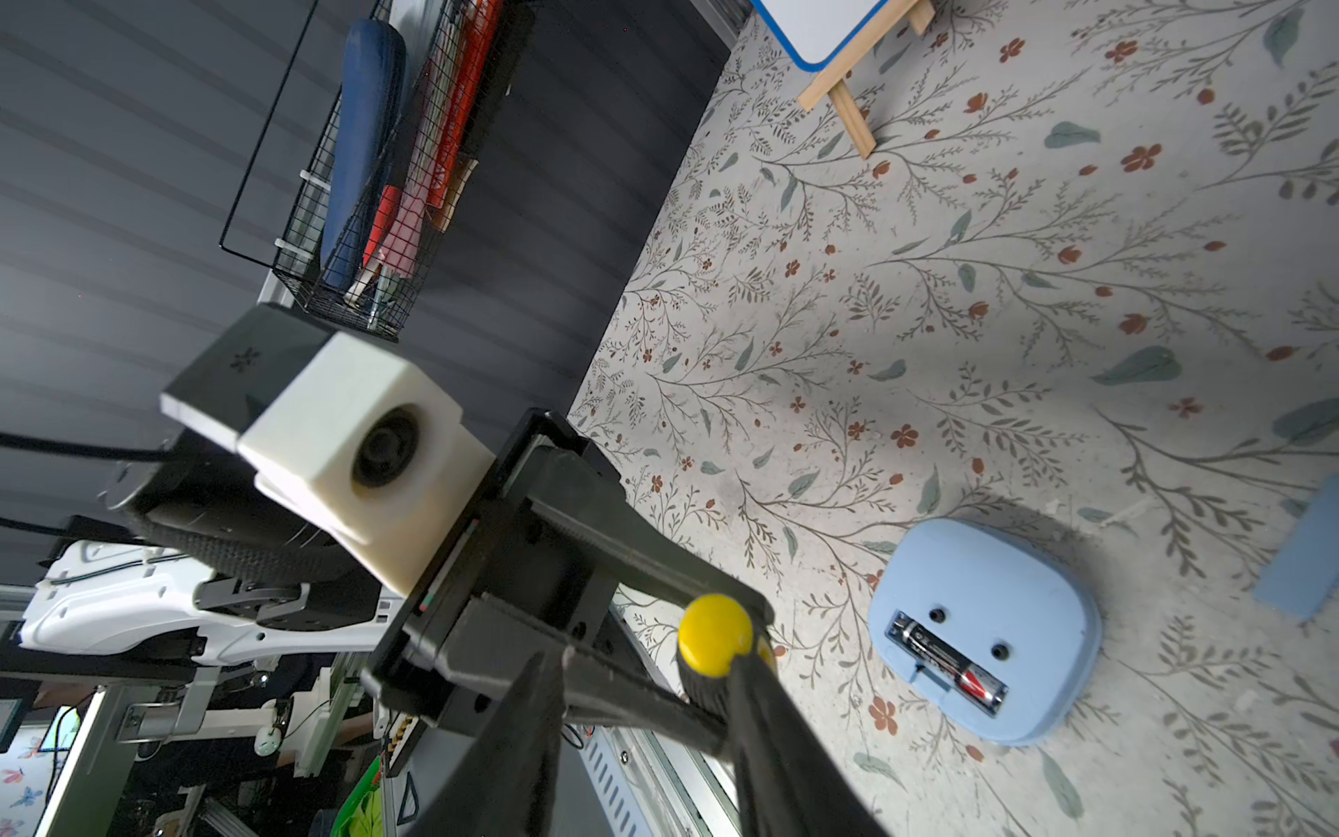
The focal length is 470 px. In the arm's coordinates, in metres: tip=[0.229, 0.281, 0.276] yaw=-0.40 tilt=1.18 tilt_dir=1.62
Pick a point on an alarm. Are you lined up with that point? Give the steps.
Alarm: pixel (1014, 580)
Where the gripper would land if it went straight down: (710, 680)
Gap right in the image ≈ 0.024 m
Gap up in the image ≈ 0.047 m
Image right, in the arm's axes = (cos(yaw), sin(yaw)) = (cos(-0.40), sin(-0.40)) = (0.921, -0.389)
Image up, in the arm's axes = (-sin(yaw), cos(yaw)) = (0.389, 0.921)
Move = gap right * image right + gap up * image up = 0.024 * (0.921, -0.389) + 0.047 * (0.389, 0.921) = (0.040, 0.034) m
Target = tip + move = (0.229, 0.281) + (0.040, 0.034) = (0.269, 0.315) m
Distance to move = sqrt(0.040^2 + 0.034^2) = 0.052 m
Lined up (within 0.02 m)? 0.052 >= 0.02, so no
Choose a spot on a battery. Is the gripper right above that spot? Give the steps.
Battery: pixel (948, 663)
Where the gripper would land if it went straight down: (710, 680)
Gap right in the image ≈ -0.018 m, after correcting for the viewing angle (in raw pixels, the point is right of the landing spot)
Gap up in the image ≈ 0.013 m
Image right, in the arm's axes = (cos(yaw), sin(yaw)) = (cos(-0.40), sin(-0.40)) = (0.921, -0.389)
Image up, in the arm's axes = (-sin(yaw), cos(yaw)) = (0.389, 0.921)
Move = gap right * image right + gap up * image up = -0.018 * (0.921, -0.389) + 0.013 * (0.389, 0.921) = (-0.012, 0.019) m
Target = tip + move = (0.229, 0.281) + (-0.012, 0.019) = (0.217, 0.300) m
Distance to move = sqrt((-0.012)^2 + 0.019^2) = 0.022 m
Lined up (within 0.02 m)? 0.022 >= 0.02, so no
